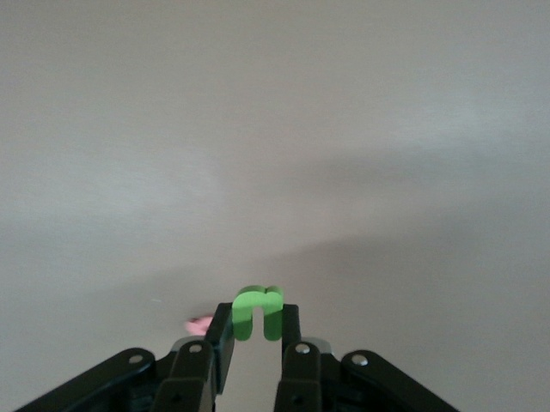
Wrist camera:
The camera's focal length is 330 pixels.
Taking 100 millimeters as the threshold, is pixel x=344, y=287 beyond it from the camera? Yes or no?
yes
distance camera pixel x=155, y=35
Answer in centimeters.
approximately 26.1 centimeters
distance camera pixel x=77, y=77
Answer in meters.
approximately 0.263 meters
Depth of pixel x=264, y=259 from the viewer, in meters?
approximately 0.277 meters
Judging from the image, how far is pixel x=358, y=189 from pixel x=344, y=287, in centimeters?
approximately 8.3 centimeters
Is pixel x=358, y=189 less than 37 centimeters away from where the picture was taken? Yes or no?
yes
